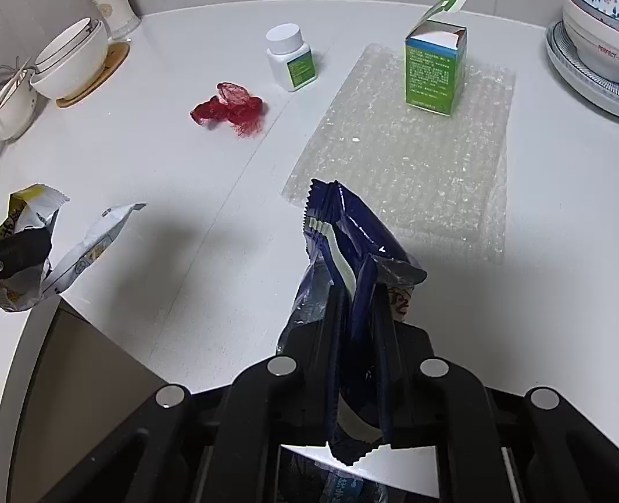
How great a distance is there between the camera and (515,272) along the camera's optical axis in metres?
0.23

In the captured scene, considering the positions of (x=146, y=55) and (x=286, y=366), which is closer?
(x=286, y=366)

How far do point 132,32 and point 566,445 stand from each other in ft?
2.84

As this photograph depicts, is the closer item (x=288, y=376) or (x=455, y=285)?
(x=288, y=376)

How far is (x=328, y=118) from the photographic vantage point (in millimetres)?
329

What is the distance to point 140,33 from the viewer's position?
585 mm

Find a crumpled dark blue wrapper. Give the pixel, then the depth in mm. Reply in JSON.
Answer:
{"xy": [347, 227], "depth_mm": 108}

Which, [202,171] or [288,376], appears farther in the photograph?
[202,171]

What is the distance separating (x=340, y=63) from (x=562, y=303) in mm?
343

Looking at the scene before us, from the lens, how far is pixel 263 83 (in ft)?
1.27

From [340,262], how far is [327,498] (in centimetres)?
70.9

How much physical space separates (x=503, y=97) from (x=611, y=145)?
126 millimetres

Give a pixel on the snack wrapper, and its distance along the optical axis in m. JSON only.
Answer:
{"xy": [85, 250], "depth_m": 0.158}

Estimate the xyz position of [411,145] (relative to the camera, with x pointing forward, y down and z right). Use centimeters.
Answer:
(29.7, -9.3, 8.9)

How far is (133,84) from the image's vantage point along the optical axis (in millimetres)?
477

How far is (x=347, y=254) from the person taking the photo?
0.11 m

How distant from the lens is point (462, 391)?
6.5cm

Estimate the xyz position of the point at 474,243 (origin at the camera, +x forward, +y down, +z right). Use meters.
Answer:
(0.247, -0.004, 0.122)

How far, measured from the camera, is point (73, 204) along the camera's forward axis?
1.252 feet
